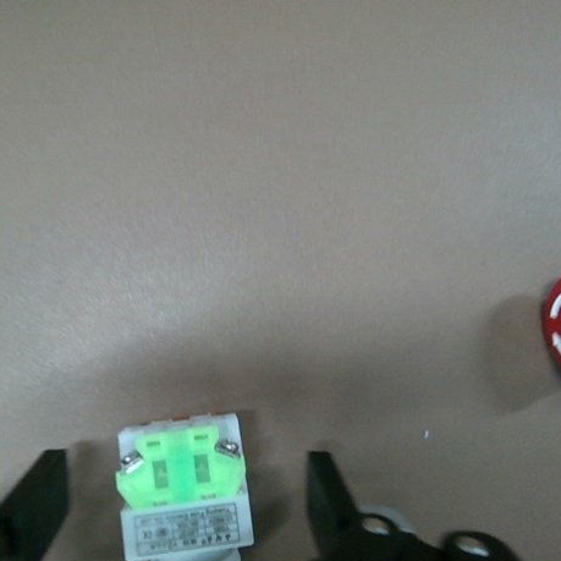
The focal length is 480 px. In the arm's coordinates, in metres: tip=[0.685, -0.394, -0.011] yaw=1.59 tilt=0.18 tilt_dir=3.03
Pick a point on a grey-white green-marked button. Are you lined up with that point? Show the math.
Grey-white green-marked button: pixel (182, 487)
Spot straight below the gripper: (187, 467)
Offset right in the image ≈ 0.000 m
Offset up in the image ≈ 0.002 m
Image right, in the arm's axes = (cos(yaw), sin(yaw)) = (cos(1.59), sin(1.59)) = (-0.019, 1.000)
Image up, in the arm's axes = (-sin(yaw), cos(yaw)) = (-1.000, -0.019)
Move = offset right · image right + offset up · image up = 0.000 · (-0.019, 1.000) + 0.002 · (-1.000, -0.019) = (-0.002, 0.000) m
Goal = tip + move = (0.685, -0.394) + (-0.002, 0.000) = (0.683, -0.394) m
Length of the move = √((-0.002)² + 0.000²) = 0.002 m
Lined up (within 0.02 m)? 0.002 < 0.02, so yes
